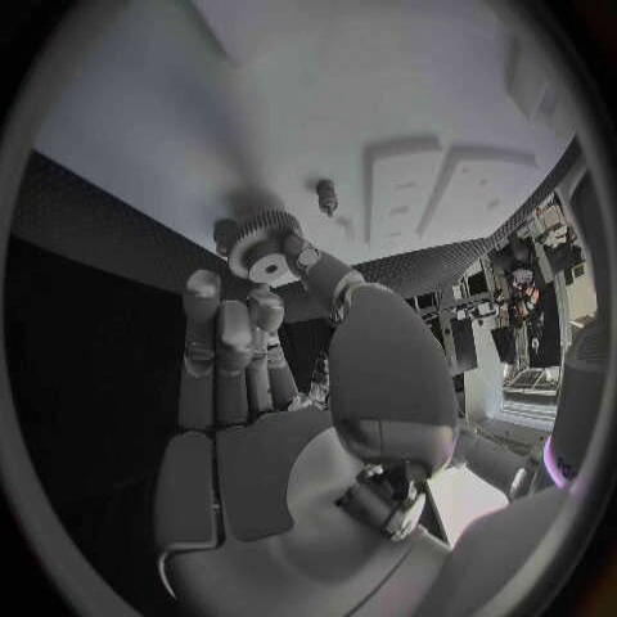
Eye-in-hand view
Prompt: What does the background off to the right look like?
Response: It looks like a cluttered indoor workspace with assorted equipment.

Prompt: How far apart, point to point, are the point at (208, 211) and the point @ (328, 196)? Give it in cm.
Response: 9.2

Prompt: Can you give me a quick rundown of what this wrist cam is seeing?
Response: A grey robot hand with several fingers and a thumb is at a toothed gear on a pale surface. A small dark ridged part and some raised pale rectangular shapes are also on that surface. A cluttered workspace with equipment shows in the background on the right.

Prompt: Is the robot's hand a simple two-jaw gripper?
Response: No, it's a hand with a thumb and several fingers.

